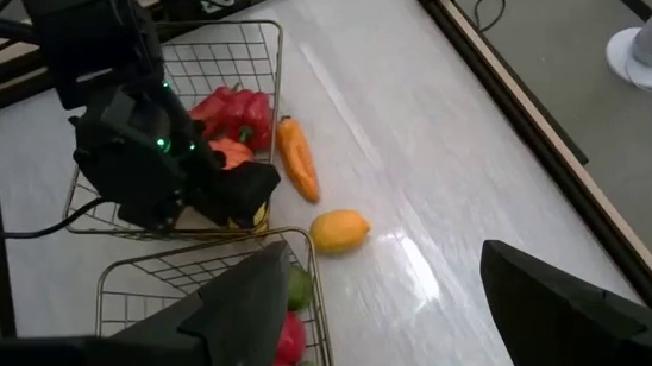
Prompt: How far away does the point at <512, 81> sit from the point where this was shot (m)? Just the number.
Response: 0.570

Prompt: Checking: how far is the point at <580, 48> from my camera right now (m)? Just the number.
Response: 1.641

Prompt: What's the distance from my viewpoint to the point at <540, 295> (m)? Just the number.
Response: 0.074

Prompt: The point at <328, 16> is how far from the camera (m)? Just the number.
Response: 0.674

